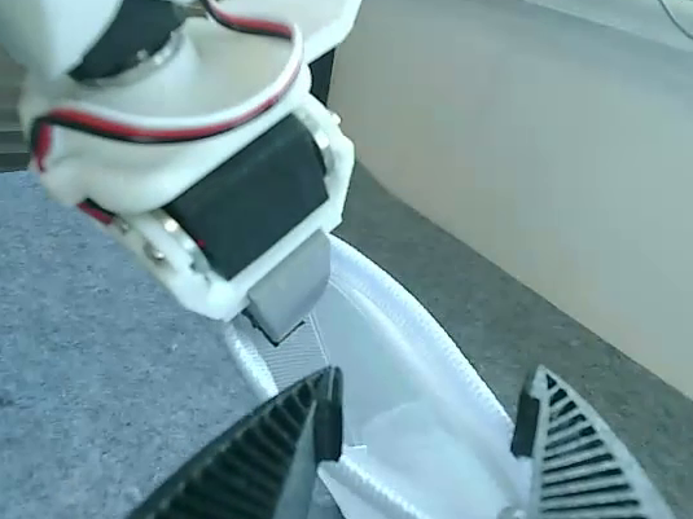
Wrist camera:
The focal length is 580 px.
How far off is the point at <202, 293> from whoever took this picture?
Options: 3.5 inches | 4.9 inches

4.9 inches

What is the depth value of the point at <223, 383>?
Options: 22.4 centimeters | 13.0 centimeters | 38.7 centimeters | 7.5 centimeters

38.7 centimeters

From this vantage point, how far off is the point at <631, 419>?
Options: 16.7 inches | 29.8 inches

16.7 inches

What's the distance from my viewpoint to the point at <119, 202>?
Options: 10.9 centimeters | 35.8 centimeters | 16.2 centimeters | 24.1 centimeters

10.9 centimeters

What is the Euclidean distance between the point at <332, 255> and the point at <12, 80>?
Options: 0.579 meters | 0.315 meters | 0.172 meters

0.579 meters

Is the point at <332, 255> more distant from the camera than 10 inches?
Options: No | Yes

No

